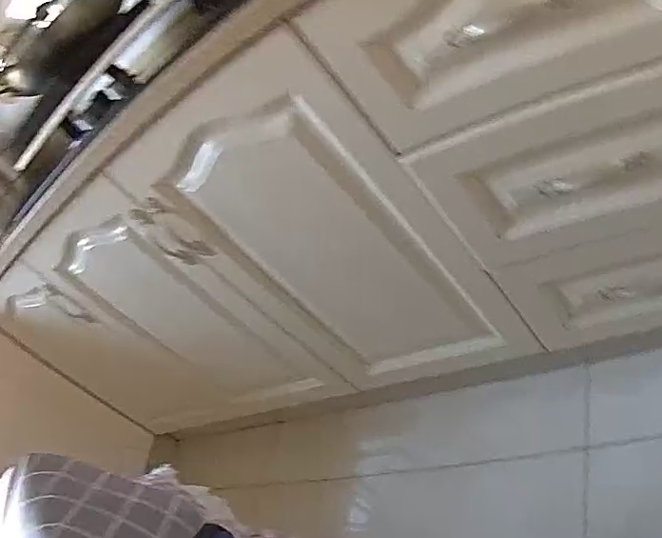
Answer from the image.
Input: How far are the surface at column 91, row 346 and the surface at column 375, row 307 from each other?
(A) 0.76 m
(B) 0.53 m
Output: (A)
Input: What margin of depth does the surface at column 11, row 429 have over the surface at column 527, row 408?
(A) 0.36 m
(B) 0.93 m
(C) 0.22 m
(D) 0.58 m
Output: (A)
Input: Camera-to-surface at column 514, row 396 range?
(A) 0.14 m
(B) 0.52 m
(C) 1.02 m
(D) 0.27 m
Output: (C)
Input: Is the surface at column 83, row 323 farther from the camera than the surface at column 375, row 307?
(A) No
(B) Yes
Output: (B)
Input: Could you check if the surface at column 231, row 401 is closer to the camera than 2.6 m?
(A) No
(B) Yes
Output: (B)
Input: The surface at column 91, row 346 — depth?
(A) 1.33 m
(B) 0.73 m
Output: (A)
